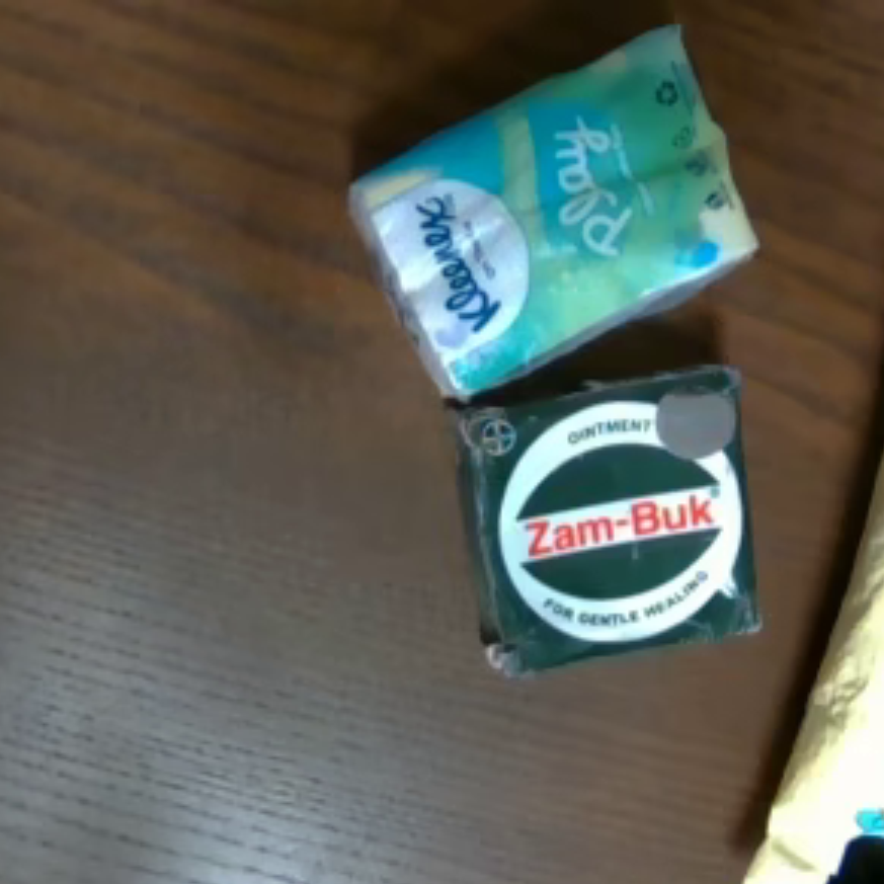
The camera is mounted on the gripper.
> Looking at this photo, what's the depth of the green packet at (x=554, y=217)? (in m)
0.203
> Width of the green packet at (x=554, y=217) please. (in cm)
5.1
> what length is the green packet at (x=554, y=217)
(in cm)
7.7
